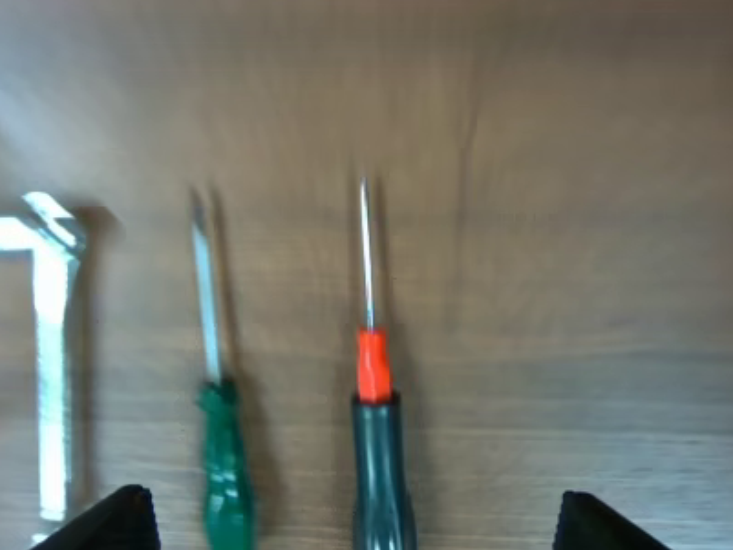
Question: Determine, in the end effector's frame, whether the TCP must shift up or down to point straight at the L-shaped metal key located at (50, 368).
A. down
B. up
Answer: A

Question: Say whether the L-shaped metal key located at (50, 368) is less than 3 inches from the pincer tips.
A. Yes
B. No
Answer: B

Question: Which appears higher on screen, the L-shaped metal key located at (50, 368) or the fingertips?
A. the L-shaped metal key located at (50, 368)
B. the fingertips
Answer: A

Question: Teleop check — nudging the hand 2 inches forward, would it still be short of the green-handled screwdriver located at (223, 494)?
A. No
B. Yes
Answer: B

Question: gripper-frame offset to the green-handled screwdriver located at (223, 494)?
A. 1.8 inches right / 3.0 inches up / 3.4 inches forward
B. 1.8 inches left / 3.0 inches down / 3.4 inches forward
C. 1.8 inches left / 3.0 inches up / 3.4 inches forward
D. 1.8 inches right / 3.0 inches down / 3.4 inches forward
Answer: B

